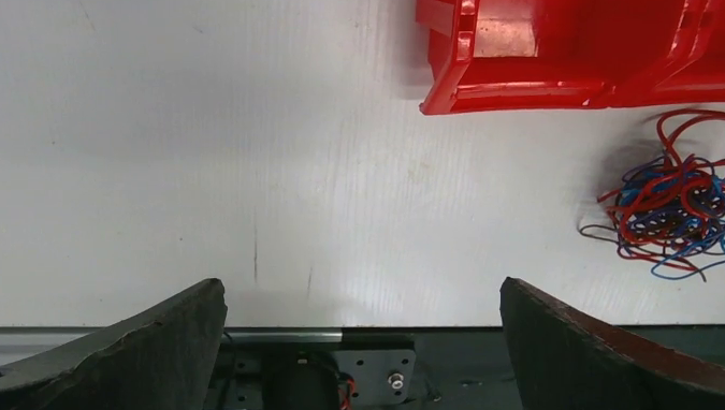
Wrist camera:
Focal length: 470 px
What is the depth value of the spot at pixel 366,89? Answer: 29.8 cm
Which would the camera see as farther away: the spot at pixel 350,89 or the spot at pixel 596,243? Answer: The spot at pixel 596,243
Tell me the distance between the camera and the spot at pixel 417,368. Answer: 41.8 cm
Quick one: depth of the spot at pixel 208,121? Answer: 29.5 cm
is the camera less than 10 cm away from the spot at pixel 95,359 Answer: Yes
What distance is the spot at pixel 672,275 from the camera at? Answer: 40.8 cm
Not the pixel distance, the real one: how far is the spot at pixel 672,275 from the spot at pixel 208,121? Answer: 40.9 cm
